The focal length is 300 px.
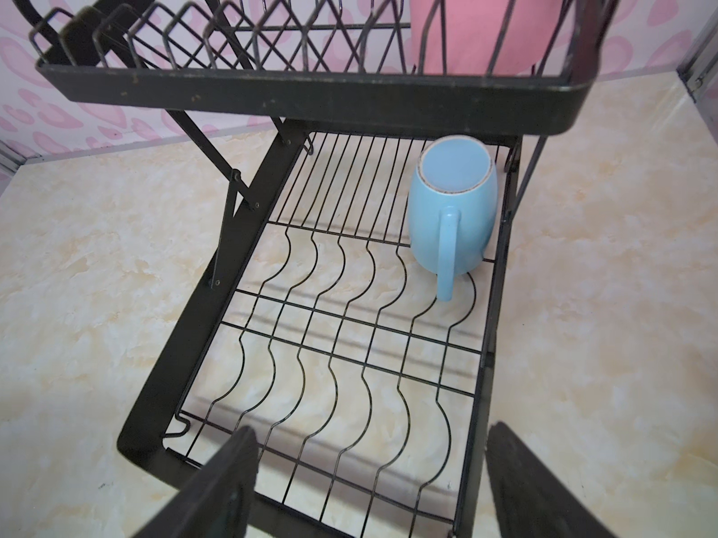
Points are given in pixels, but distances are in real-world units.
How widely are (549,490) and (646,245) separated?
13.97 inches

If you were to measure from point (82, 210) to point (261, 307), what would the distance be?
0.410 m

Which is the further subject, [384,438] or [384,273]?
[384,273]

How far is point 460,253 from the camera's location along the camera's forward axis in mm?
262

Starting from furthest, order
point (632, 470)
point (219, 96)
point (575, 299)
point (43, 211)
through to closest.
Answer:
point (43, 211), point (575, 299), point (632, 470), point (219, 96)

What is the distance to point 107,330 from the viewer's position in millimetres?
403

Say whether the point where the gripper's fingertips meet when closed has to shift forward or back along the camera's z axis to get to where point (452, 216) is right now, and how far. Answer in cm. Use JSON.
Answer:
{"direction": "forward", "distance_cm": 13.3}

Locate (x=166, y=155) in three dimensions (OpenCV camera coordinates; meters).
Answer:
(-0.330, -0.182, 0.528)

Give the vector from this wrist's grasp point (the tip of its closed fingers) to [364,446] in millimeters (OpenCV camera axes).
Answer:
(2, 95, 171)

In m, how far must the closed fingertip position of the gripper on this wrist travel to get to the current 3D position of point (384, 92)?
0.113

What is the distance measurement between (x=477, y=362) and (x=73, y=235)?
2.029 ft

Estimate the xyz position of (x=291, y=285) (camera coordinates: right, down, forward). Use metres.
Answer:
(-0.076, 0.018, 0.348)

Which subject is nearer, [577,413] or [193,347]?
[577,413]

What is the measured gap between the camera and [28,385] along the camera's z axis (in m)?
0.394

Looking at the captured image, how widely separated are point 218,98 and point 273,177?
0.829 feet

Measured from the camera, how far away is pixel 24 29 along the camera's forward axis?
0.435 metres

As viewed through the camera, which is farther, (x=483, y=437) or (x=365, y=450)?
(x=365, y=450)

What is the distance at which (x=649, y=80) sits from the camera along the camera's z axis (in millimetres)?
382

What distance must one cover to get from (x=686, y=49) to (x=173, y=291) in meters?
0.746

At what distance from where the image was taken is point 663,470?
0.759 feet

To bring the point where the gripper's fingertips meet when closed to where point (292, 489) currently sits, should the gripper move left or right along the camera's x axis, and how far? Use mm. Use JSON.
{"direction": "left", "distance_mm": 62}

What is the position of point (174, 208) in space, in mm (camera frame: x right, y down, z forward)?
(-283, -87, 471)

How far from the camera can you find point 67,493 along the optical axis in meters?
0.327

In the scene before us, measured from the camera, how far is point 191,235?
44.0 centimetres

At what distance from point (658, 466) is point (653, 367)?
0.074 metres

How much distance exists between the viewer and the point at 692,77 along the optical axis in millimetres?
392

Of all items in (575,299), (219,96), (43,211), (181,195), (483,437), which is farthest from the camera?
(43,211)
